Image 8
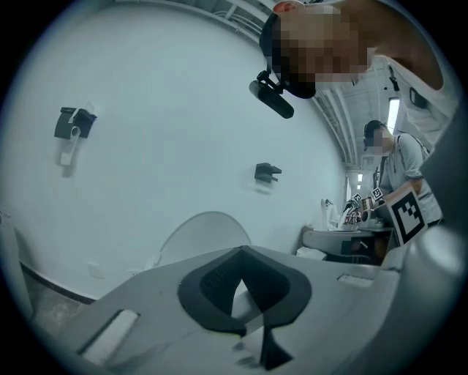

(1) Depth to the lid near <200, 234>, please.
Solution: 10.6 in
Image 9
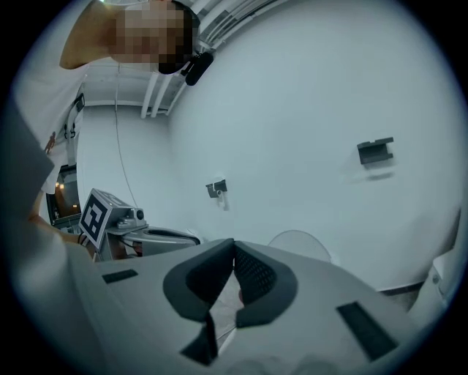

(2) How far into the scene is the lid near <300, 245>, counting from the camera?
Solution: 14.4 in
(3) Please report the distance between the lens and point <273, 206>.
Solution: 28.4 in
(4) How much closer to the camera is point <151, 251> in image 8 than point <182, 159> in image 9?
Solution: 42.2 in
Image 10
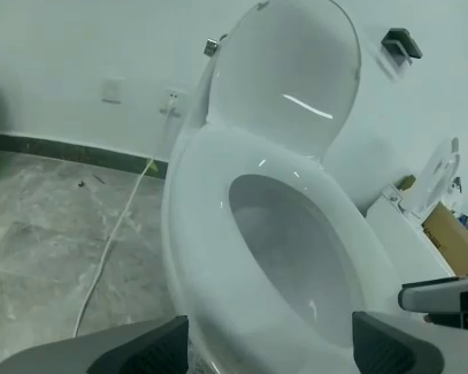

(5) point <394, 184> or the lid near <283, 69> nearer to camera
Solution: the lid near <283, 69>
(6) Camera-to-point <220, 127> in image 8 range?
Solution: 22.9 in
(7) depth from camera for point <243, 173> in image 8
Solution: 26.5 in
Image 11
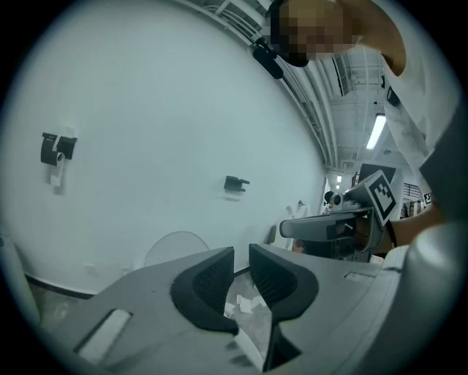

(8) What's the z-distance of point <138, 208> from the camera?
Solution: 18.4 in
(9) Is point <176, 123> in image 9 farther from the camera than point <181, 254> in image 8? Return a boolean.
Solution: true
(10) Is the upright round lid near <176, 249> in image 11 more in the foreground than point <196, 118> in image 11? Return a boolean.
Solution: true
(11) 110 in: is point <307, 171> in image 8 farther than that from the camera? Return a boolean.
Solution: false
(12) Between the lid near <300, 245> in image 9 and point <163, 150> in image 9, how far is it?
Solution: 81.8 in
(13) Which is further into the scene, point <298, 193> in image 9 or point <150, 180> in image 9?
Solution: point <150, 180> in image 9
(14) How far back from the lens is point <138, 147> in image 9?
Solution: 52.1 in
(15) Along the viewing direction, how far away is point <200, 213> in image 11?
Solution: 28.3 in
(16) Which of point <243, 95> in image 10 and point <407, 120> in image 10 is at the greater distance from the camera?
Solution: point <407, 120> in image 10
